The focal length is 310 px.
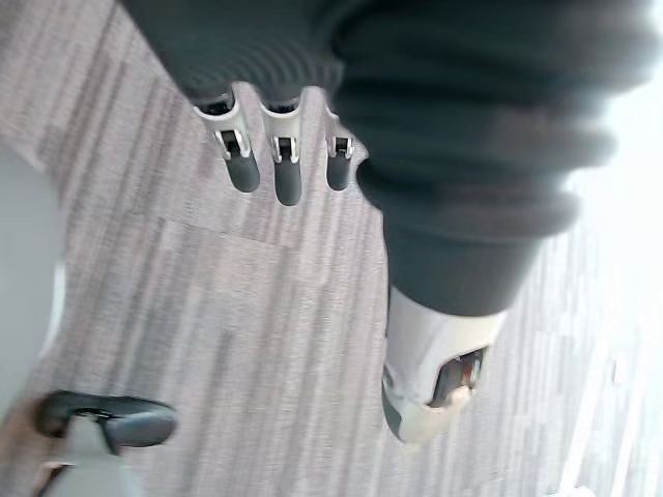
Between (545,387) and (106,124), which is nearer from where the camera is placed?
(106,124)

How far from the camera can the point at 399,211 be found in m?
0.061

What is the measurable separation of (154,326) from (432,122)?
56.9 cm

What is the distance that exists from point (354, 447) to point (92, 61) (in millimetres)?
863

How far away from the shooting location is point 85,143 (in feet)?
1.547

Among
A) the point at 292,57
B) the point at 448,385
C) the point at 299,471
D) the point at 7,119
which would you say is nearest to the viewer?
the point at 292,57

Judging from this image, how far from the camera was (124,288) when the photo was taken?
489mm

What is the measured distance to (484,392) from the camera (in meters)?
0.950

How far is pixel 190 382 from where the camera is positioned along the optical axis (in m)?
0.532

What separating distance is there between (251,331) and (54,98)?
1.525 ft

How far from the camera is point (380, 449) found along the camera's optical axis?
73.5 centimetres

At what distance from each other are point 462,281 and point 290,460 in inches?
27.24

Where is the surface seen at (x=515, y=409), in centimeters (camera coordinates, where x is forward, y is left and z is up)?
(103.0, -58.5, -50.4)

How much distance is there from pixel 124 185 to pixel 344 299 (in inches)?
17.71

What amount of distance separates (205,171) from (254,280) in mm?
211

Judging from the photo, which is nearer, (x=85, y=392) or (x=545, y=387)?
(x=85, y=392)

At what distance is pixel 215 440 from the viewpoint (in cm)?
55.0

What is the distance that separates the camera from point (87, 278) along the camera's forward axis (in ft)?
1.533

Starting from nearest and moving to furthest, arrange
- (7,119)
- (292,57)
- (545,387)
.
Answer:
(292,57) → (7,119) → (545,387)

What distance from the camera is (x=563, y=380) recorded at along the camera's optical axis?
3.942ft

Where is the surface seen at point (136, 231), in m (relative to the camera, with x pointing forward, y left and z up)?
(0.499, 0.321, 0.040)

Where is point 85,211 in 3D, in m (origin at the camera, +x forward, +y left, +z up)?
(0.468, 0.377, 0.067)
